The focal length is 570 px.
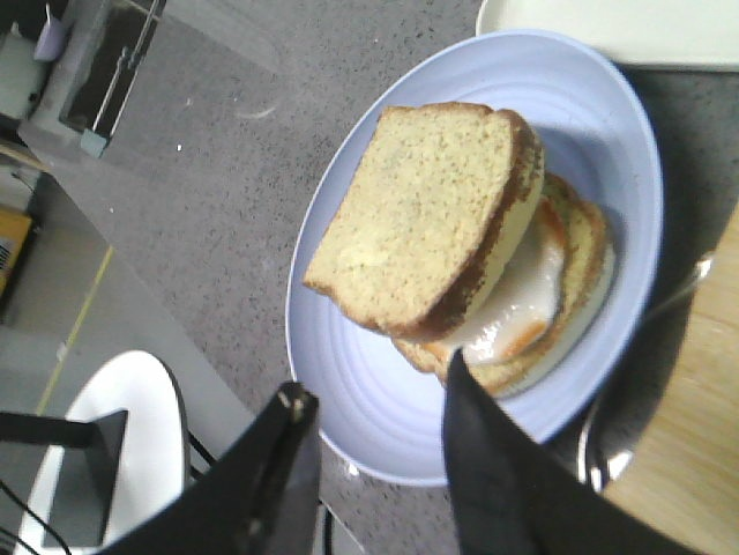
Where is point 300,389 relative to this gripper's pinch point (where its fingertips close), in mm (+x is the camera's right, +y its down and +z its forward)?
(-15, -9, -10)

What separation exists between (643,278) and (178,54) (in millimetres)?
692

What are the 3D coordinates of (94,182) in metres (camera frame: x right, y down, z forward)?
(-0.405, -0.122, 0.855)

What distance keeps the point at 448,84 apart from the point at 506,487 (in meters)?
0.27

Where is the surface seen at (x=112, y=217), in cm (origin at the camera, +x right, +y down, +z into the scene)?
(-32.5, -5.9, 73.5)

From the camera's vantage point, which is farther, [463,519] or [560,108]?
[560,108]

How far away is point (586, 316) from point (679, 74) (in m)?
0.11

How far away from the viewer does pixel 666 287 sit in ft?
0.72

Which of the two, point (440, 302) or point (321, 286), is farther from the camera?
point (321, 286)

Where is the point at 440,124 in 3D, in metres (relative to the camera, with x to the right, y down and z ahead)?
(0.034, -0.063, 0.257)

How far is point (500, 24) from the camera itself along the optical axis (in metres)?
0.32

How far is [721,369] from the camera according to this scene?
0.19m

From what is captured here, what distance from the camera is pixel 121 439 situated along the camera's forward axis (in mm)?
899

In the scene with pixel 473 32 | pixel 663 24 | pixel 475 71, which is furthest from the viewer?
pixel 473 32

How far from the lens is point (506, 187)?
0.21 m

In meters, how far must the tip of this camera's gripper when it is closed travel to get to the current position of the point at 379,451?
0.17

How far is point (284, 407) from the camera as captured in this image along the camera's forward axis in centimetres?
9.8

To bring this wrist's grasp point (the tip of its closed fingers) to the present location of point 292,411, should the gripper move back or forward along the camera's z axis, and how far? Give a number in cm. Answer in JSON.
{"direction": "back", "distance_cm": 1.9}

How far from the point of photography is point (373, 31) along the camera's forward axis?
0.42 m

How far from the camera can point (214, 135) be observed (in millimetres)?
577

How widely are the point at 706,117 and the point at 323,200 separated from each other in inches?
8.41

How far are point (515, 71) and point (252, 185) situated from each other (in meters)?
0.27

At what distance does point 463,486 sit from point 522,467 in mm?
22

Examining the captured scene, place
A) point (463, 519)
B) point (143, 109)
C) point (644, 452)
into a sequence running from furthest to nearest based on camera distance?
point (143, 109), point (644, 452), point (463, 519)

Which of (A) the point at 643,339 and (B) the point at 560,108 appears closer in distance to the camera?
(A) the point at 643,339

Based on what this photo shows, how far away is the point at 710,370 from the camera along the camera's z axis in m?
0.19

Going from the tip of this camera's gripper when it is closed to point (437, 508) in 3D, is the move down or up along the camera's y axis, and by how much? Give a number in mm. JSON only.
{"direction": "down", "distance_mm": 81}
